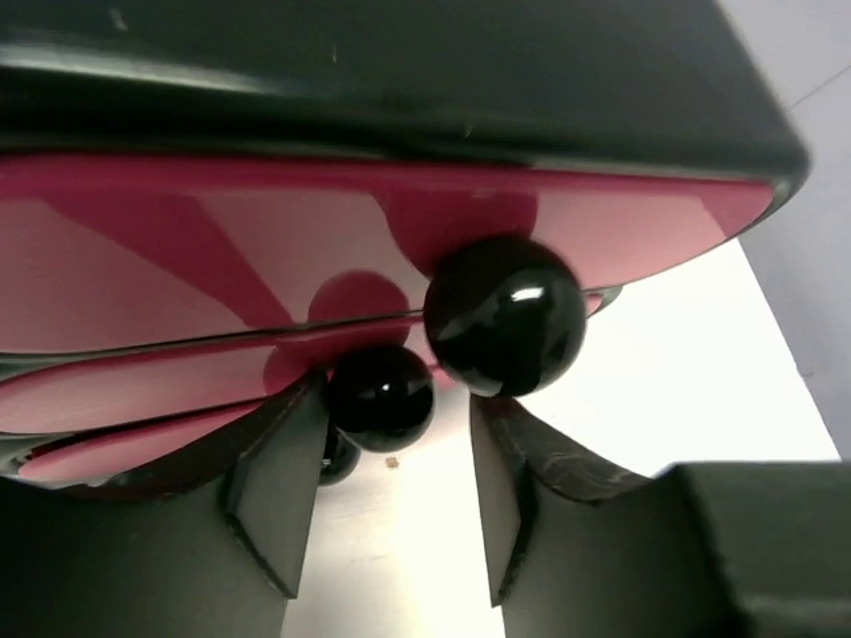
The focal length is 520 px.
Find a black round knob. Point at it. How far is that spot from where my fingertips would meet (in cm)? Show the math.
Where the fingertips would meet: at (396, 383), depth ≈ 14.9 cm
Black round knob: at (503, 311), depth ≈ 8.9 cm
Forward = object depth − fingertip depth = 8.9 − 14.9 = -6.0 cm
Right of the fingertips ≈ 2.0 cm
Down from the fingertips ≈ -1.9 cm
Straight-line distance = √(forward² + right² + down²) = √((-6.0)² + 2.0² + (-1.9)²) = 6.6 cm
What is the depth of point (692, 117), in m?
0.100
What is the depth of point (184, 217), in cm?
6.5
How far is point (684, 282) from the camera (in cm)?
41.0
